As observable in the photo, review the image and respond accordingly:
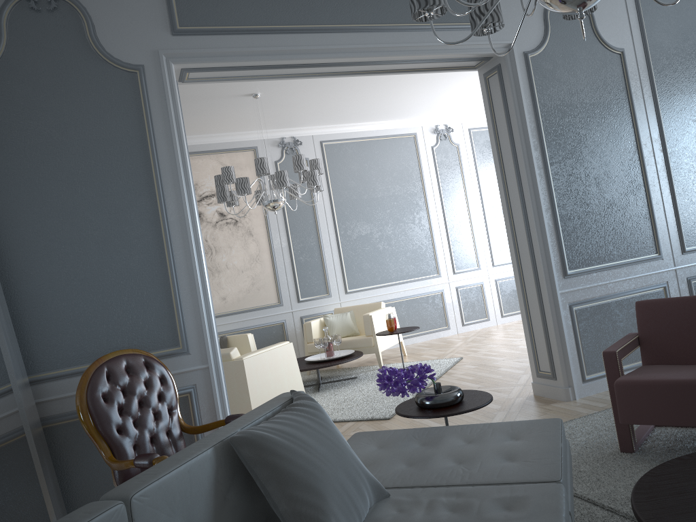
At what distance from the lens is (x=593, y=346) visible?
3.77 m

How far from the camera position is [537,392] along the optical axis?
12.9 ft

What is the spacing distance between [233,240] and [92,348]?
3953 millimetres

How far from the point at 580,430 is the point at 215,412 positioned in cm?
184

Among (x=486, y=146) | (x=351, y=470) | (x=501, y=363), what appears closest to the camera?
(x=351, y=470)

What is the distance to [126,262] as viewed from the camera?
2880mm

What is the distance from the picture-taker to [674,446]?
264 centimetres

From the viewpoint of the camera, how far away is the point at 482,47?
3700mm

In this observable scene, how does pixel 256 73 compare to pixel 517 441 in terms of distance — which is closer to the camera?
pixel 517 441

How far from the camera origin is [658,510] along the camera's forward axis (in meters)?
1.61

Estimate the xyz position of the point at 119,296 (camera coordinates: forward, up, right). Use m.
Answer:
(2.86, -0.22, -1.08)

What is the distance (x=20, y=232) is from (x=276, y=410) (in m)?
1.77

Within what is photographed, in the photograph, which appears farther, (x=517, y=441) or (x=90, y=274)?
(x=90, y=274)

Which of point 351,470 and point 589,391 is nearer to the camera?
point 351,470

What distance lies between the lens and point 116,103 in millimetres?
2928

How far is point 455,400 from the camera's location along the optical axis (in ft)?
8.06

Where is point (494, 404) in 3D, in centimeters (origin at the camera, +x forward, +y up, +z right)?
(391, -100, 95)

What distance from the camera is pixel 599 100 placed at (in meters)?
3.96

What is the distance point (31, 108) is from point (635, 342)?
3062 mm

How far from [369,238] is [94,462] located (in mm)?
4860

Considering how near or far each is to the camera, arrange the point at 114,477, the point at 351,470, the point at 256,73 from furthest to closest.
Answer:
the point at 256,73 > the point at 114,477 > the point at 351,470

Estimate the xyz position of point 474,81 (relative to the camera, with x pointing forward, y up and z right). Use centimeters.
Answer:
(632, 177, 132)

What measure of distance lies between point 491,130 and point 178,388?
2.54 metres
